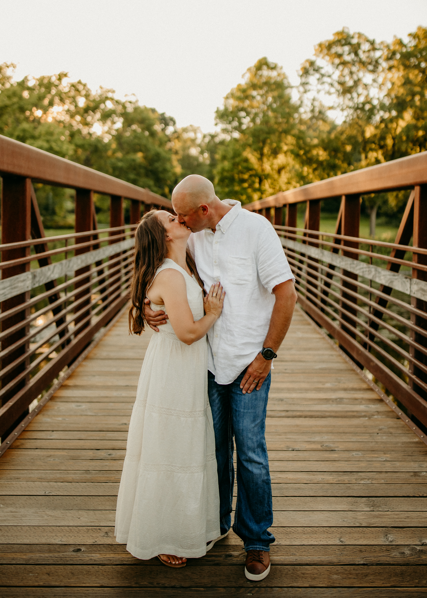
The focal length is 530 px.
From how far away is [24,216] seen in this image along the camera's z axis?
11.8 ft

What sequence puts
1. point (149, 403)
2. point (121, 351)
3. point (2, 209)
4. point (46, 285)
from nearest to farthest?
point (149, 403)
point (2, 209)
point (46, 285)
point (121, 351)

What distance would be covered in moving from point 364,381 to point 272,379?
0.81 metres

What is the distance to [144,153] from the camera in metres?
42.1

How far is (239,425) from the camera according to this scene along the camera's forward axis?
7.34ft

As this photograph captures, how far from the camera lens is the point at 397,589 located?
6.84 feet

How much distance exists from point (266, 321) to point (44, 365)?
570 centimetres

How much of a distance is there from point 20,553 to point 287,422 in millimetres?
2038

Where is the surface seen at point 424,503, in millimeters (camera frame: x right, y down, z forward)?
(1072, 1038, 2697)

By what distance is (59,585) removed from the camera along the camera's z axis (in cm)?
211

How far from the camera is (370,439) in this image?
3488mm

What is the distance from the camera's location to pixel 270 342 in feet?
7.22

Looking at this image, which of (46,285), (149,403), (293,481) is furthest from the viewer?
(46,285)

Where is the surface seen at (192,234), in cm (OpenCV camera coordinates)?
(-10, -29, 242)

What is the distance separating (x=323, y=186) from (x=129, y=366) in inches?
117

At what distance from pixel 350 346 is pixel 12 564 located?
3.82 m

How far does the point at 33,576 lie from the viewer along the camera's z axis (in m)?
2.15

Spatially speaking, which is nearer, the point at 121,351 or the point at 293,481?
the point at 293,481

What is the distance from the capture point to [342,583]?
6.97 ft

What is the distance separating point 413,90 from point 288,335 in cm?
2068

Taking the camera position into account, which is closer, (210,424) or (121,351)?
(210,424)

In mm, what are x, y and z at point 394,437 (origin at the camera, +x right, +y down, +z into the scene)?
(1198, 917, 3506)

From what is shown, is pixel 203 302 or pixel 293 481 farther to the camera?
pixel 293 481
